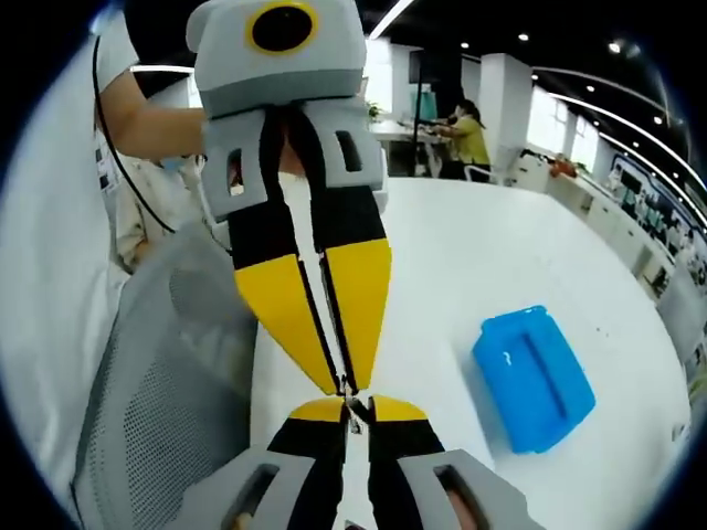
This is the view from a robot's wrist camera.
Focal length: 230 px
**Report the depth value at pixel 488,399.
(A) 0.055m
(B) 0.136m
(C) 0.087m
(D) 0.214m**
(D)

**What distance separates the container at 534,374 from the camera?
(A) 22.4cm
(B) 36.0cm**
(A)

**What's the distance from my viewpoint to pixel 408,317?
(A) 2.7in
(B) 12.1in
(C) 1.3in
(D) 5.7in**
(B)

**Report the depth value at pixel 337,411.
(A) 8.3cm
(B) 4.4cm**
(A)

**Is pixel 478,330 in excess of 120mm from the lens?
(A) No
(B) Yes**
(B)

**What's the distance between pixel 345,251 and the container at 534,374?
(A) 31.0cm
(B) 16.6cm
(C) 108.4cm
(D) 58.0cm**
(A)

